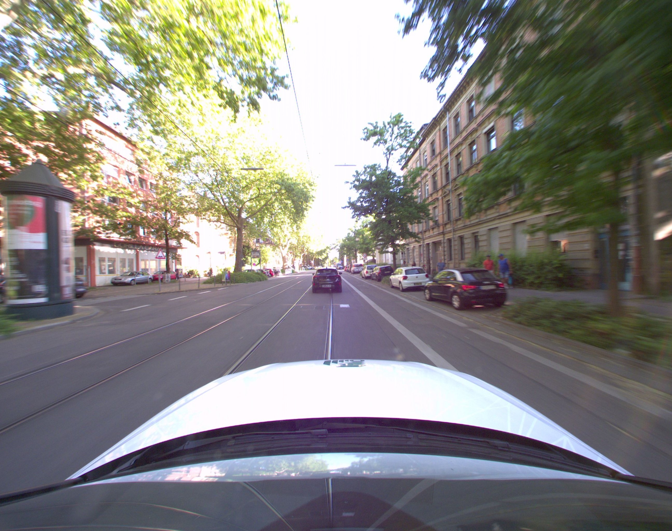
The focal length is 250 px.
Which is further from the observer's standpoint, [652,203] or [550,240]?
[550,240]

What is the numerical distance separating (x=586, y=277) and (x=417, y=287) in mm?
7205

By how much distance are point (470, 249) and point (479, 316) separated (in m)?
13.6

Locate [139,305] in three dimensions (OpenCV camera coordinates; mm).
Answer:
(-9139, 1875, 11420)

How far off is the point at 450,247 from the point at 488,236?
5.93 metres

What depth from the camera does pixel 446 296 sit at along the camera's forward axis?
9.42 meters

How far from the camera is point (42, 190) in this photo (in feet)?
26.8

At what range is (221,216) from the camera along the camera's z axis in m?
29.6

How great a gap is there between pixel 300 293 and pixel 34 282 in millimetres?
9903

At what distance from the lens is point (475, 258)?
53.4ft

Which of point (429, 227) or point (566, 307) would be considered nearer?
point (566, 307)

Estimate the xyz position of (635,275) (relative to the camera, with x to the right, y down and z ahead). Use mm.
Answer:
(10429, 392, 8904)

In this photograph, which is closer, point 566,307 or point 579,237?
point 566,307

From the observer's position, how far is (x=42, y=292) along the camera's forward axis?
8171mm

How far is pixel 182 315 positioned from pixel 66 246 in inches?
189

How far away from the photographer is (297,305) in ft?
32.6

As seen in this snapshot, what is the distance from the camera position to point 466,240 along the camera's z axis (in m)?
20.1

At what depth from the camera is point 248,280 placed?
26239 mm

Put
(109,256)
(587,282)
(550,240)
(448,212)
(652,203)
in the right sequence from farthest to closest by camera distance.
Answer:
(109,256) → (448,212) → (550,240) → (587,282) → (652,203)

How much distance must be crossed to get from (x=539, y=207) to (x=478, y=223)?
14.1 m

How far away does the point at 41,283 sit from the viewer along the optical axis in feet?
26.8

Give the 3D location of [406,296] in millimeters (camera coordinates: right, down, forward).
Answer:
(3390, 1644, 12899)

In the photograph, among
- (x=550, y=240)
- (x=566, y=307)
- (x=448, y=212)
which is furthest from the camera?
(x=448, y=212)
